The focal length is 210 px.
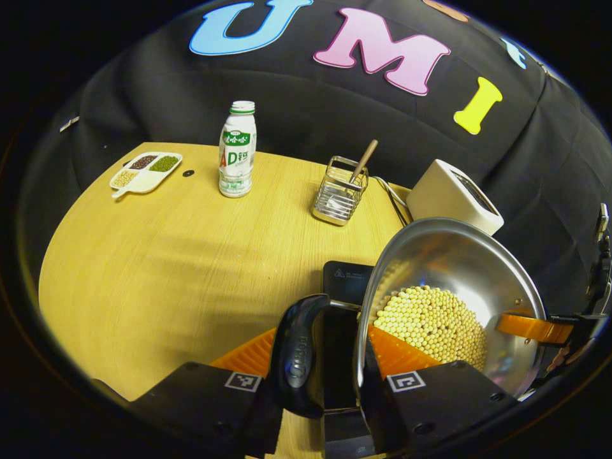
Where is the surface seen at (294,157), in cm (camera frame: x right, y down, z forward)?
(-4.0, -26.6, 62.4)

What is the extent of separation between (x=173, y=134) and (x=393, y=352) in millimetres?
771

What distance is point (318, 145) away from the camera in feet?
1.94

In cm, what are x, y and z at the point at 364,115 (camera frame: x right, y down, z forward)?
(17.0, -39.9, 51.4)

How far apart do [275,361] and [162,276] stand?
0.841 ft

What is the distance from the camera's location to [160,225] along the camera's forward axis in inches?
11.75

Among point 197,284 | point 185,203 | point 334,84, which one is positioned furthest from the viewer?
point 334,84

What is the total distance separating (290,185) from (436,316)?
40.5cm

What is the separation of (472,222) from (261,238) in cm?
37.5

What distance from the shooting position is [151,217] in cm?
30.2

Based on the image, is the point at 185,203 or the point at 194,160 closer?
the point at 185,203

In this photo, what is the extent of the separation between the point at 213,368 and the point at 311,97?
0.65 m

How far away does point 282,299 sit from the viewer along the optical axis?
26.3 centimetres

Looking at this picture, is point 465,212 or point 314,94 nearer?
point 465,212

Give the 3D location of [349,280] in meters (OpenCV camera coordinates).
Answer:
(0.053, 0.072, 0.242)

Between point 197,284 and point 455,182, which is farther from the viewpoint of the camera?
point 455,182

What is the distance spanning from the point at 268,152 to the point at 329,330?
1.981 feet

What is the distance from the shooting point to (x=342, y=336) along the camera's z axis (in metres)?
0.17

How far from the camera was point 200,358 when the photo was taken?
173 mm

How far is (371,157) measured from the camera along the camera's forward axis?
0.63 metres

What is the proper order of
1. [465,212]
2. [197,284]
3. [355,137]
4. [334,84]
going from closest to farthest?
[197,284], [465,212], [334,84], [355,137]

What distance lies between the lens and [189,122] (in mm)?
486

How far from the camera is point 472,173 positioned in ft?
2.13
